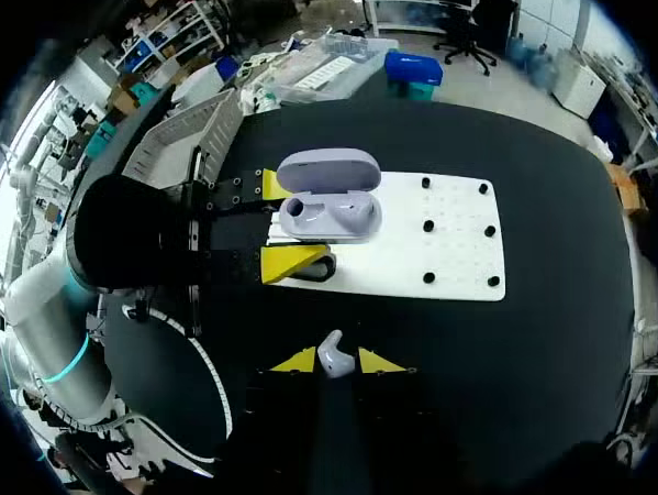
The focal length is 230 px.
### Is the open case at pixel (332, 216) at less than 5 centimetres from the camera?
no

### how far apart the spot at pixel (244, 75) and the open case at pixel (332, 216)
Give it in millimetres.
roughly 1236 millimetres

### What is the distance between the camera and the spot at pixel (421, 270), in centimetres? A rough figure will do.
Approximately 24 centimetres.

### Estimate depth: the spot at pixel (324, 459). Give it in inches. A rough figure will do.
Close to 8 inches.

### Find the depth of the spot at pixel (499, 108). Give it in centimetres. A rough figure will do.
Maybe 118 centimetres.

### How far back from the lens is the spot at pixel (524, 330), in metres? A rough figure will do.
Approximately 0.19 metres.

